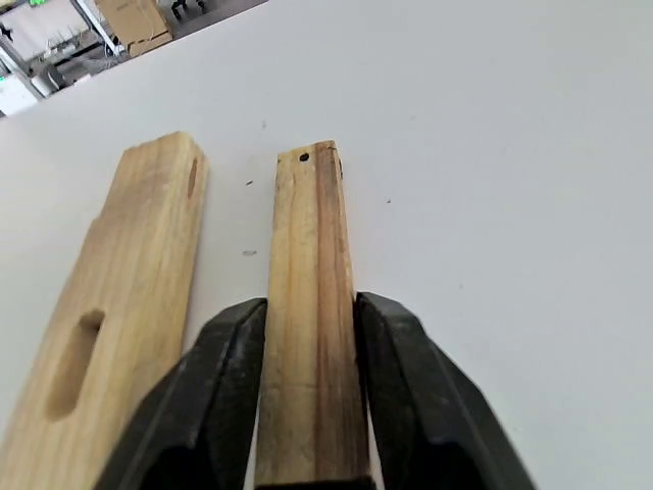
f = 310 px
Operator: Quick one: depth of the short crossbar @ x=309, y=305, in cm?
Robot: 10cm, roughly.
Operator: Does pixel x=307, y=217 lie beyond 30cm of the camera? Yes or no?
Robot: no
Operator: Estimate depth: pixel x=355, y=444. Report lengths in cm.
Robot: About 8cm.
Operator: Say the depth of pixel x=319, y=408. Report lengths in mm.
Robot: Pixel x=319, y=408 sits about 81mm away.
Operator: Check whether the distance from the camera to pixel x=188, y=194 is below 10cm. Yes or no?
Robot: no
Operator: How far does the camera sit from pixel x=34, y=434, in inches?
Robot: Pixel x=34, y=434 sits about 4in away.
